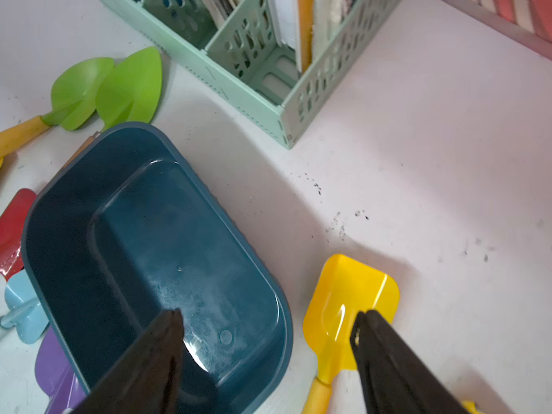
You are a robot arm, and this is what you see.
Q1. in the image, relative to the yellow shovel blade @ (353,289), is the purple shovel left or right?
A1. left

Q2. In image coordinates, must the yellow shovel blade move up or down to reach the purple shovel?
A2. down

Q3. If we drive the gripper forward 0.3 metres, do the fingertips go past the point where they'd be even with the yellow shovel blade? (Y/N)
A3. Y

